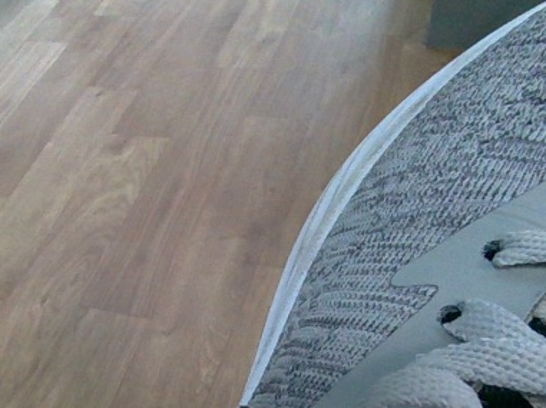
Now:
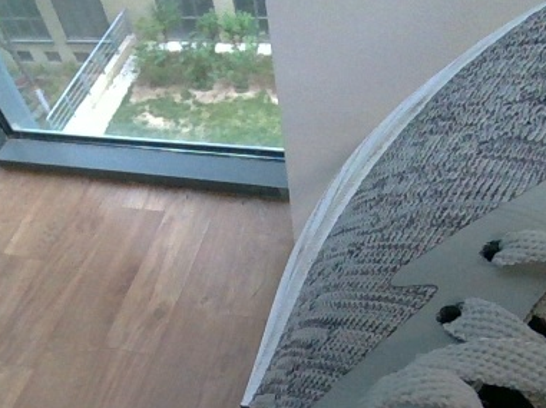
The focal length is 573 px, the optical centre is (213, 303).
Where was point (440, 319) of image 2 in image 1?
on the gripper
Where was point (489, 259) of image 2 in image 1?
on the gripper
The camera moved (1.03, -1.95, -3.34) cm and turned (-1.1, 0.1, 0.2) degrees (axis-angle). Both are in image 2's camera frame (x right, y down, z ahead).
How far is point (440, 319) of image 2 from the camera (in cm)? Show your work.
In image 1: it moves with the camera, so can't triangulate
Depth: about 8.3 cm
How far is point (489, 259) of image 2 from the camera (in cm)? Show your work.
In image 1: it moves with the camera, so can't triangulate
Depth: about 8.8 cm
